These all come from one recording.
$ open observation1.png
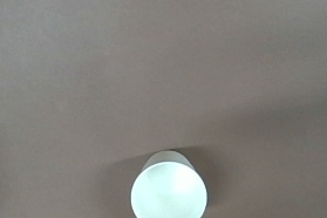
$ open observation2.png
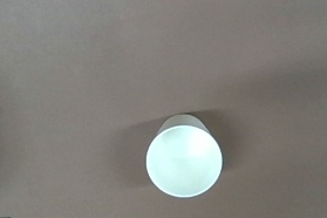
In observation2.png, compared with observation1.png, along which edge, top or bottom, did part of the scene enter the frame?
bottom
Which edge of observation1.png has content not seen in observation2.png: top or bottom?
top
